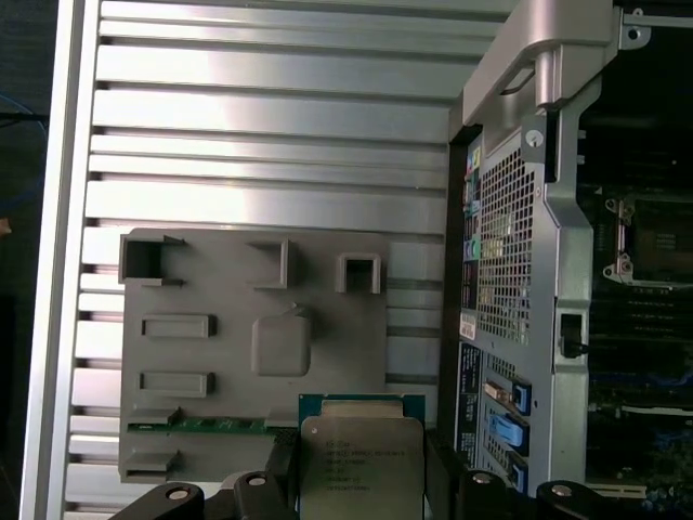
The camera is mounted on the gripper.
1. Report the depth value at the cpu located at (361, 466).
0.141 m.
2. In terms of depth, which comes first from the camera: the grey fixture tray located at (207, 359) or the spot at (526, 437)?
The spot at (526, 437).
3. How far does the camera sit from the spot at (103, 100)?
0.367 m.
4. Please tell me whether the spot at (34, 59) or the spot at (325, 375) is farther from the camera.
The spot at (34, 59).
5. Give me the depth of the spot at (158, 477).
0.327 m.
6. what is distance of the spot at (322, 241) to the camera
0.358 m.
7. Give me the range from the camera to the spot at (159, 49).
0.369 m.
8. Please determine how far apart the cpu located at (361, 466) and the spot at (158, 477) are.
0.258 m.
